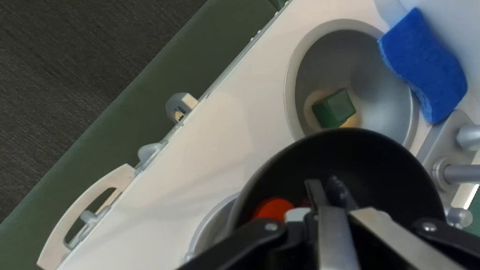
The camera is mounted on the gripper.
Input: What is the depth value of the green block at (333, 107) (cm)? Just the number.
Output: 37.7
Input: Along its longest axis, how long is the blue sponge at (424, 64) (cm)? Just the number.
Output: 11.0
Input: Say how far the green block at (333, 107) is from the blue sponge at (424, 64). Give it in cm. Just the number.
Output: 10.0
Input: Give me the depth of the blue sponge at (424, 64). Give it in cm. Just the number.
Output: 35.4
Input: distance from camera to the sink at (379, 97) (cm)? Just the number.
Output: 39.2
